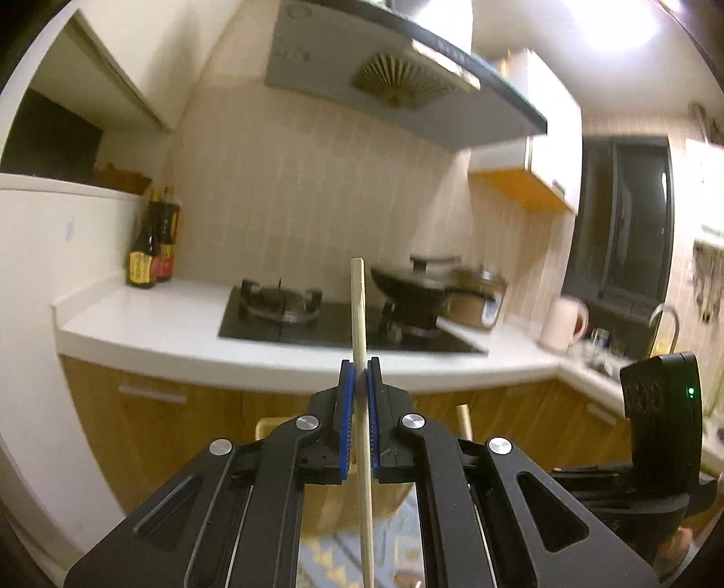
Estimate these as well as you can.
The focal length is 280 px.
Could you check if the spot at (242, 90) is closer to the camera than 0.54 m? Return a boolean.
False
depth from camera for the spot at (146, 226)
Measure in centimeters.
58.3 cm.
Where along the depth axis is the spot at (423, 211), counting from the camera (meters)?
1.148 m.
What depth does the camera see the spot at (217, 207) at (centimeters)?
84.6 cm.
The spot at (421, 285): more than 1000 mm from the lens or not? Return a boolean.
False
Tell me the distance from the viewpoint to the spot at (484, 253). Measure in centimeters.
133.4 cm.
